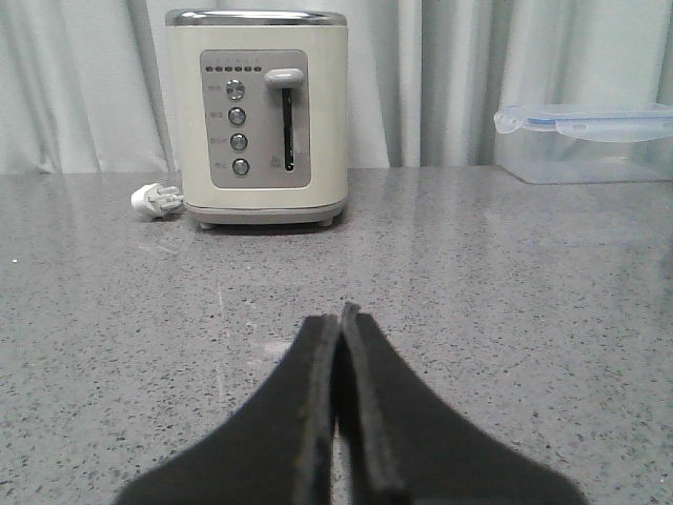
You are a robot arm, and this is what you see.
I'd like to know which is nearer the camera: the spot at pixel (537, 403) or the spot at pixel (349, 209). -> The spot at pixel (537, 403).
I'd like to know which is nearer the camera: the spot at pixel (224, 411) or the spot at pixel (195, 253). -> The spot at pixel (224, 411).
I'd like to know which is nearer the camera: the spot at pixel (528, 173) or the spot at pixel (567, 262). -> The spot at pixel (567, 262).
Depth to the spot at pixel (463, 149), please. Answer in mm. -> 710 mm.
What's the length of the vector from the spot at pixel (537, 403) to the spot at pixel (463, 149)? Answer in mm. -> 509 mm.
Estimate the true distance between the spot at pixel (195, 253) and the spot at pixel (349, 209). Answer in mm. -> 170 mm.
